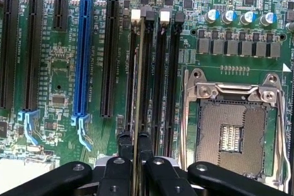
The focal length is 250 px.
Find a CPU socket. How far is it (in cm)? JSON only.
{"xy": [230, 131], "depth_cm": 18.7}
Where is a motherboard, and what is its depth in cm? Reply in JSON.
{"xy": [56, 88], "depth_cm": 19.9}
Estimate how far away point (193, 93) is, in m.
0.188
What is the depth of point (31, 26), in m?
0.193
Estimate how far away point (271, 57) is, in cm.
18.1
